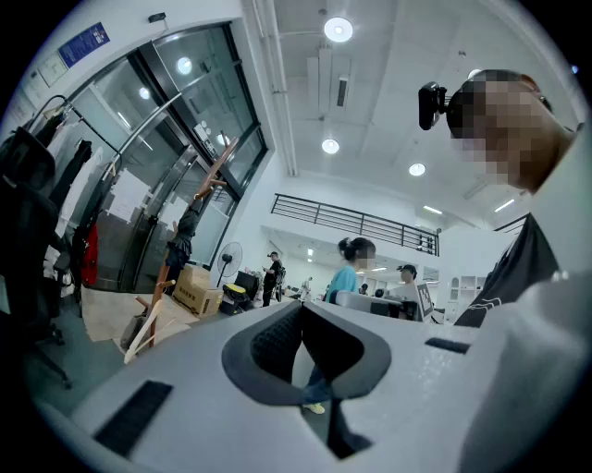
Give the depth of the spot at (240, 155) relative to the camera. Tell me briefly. 3.02 metres from the camera.
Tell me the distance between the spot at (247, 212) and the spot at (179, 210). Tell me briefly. 1.62 metres or so.
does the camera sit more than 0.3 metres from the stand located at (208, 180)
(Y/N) Y
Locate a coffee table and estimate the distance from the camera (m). I can't see the coffee table here.
